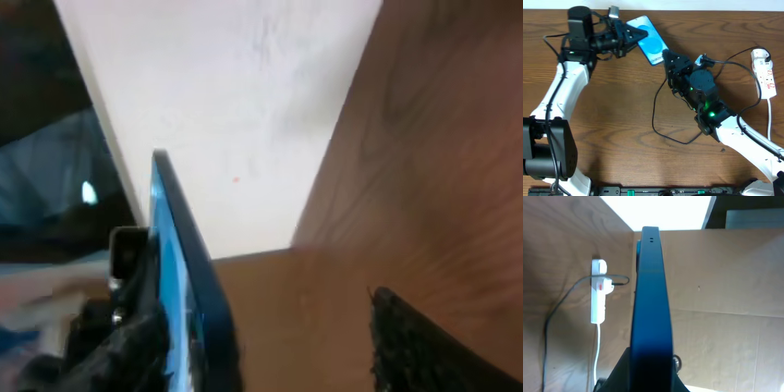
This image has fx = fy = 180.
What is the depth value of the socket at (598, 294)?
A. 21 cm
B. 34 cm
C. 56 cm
C
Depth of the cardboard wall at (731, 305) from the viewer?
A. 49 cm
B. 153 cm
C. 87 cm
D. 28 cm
C
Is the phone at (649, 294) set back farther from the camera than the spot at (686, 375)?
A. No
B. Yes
A
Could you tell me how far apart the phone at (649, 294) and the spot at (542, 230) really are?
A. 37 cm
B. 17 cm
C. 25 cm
A
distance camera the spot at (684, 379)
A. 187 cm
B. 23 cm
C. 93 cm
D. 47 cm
C
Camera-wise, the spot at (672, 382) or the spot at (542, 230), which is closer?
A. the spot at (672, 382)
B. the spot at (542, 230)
A
